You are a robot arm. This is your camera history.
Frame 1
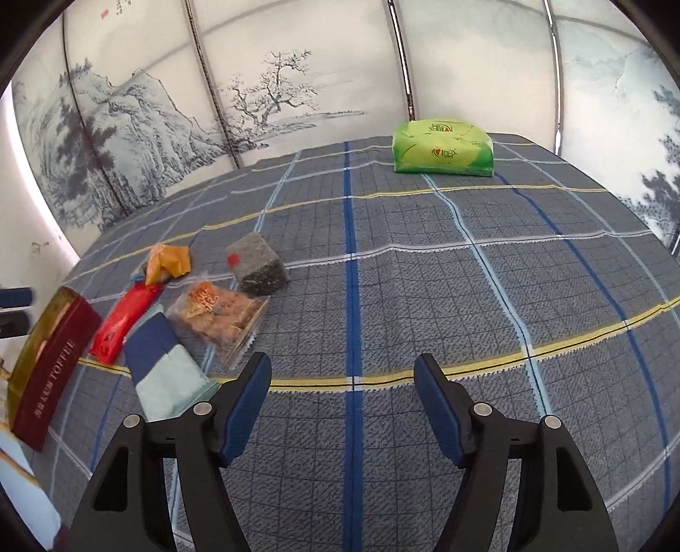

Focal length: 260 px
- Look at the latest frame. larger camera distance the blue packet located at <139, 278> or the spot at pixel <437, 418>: the blue packet located at <139, 278>
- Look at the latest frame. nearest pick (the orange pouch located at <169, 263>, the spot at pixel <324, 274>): the spot at pixel <324, 274>
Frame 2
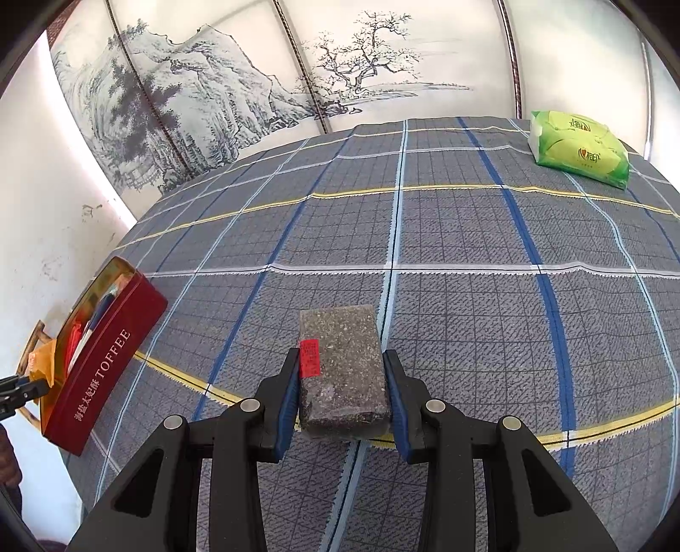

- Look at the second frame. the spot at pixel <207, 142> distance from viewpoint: 64.7 centimetres
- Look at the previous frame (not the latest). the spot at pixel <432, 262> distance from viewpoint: 19.2 centimetres
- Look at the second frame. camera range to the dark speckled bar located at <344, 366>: 10.5 centimetres
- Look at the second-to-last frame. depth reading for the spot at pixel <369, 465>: 10.3 centimetres
